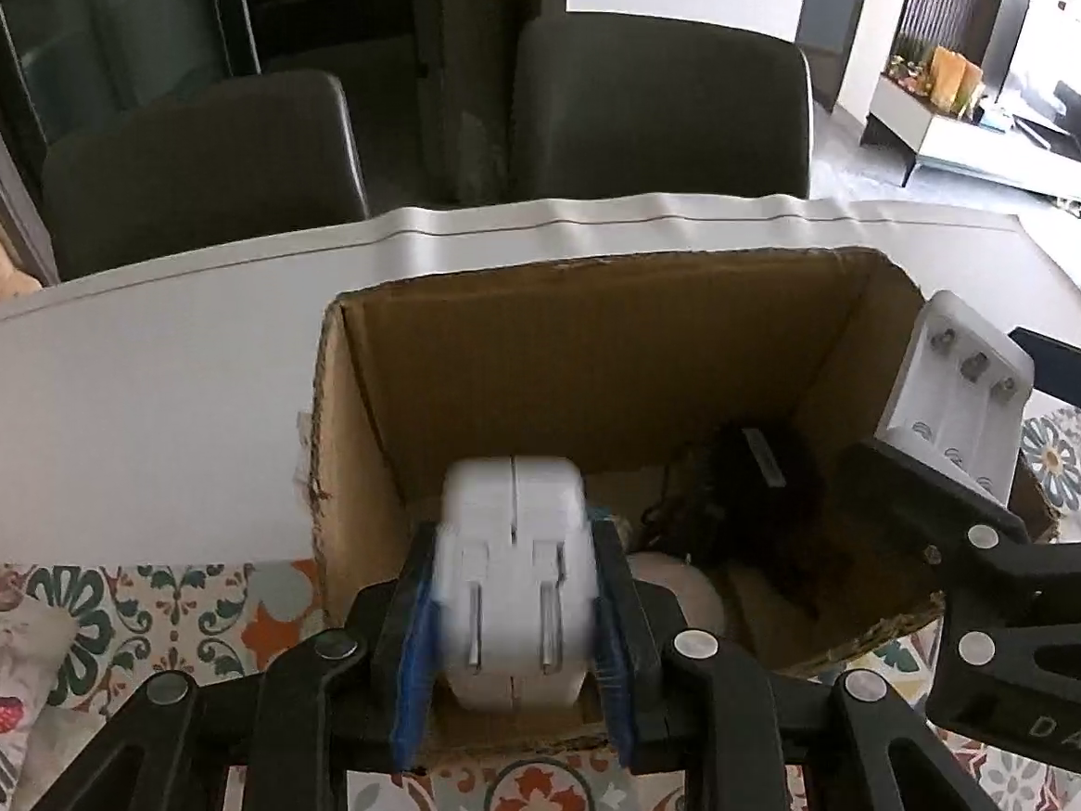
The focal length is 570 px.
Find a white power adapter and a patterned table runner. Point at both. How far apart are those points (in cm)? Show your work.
White power adapter: pixel (513, 582), depth ~ 9.7 cm
Patterned table runner: pixel (540, 804), depth ~ 21.6 cm
Difference in the image plane ~ 15.8 cm
Depth difference = 21.6 - 9.7 = 11.9 cm
Total distance = sqrt(difference in the image plane**2 + depth difference**2) = sqrt(15.8**2 + 11.9**2) = 19.8 cm
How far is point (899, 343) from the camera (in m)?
0.212
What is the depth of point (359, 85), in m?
2.330
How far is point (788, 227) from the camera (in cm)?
47.9
